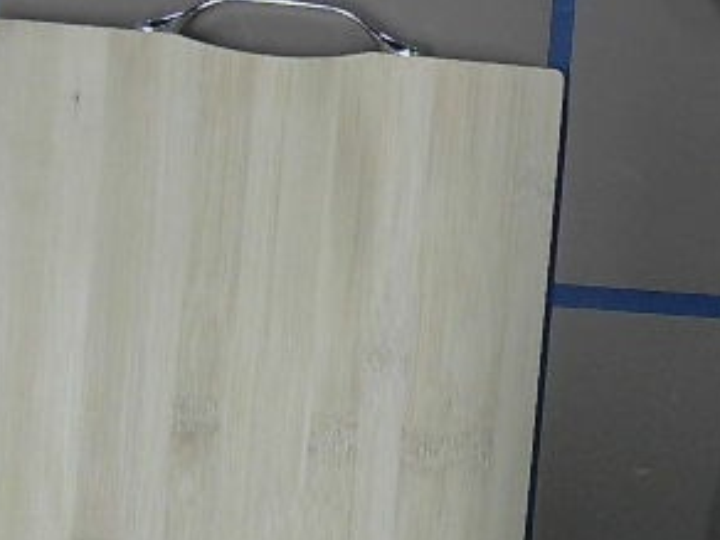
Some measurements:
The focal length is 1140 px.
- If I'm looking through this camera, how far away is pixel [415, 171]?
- about 473 mm
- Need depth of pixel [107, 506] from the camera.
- about 494 mm
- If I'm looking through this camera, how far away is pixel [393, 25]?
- about 482 mm
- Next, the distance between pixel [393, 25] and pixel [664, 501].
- about 235 mm
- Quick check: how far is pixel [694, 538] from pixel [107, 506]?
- about 250 mm
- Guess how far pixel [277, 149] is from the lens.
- about 478 mm
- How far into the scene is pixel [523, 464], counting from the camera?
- about 477 mm
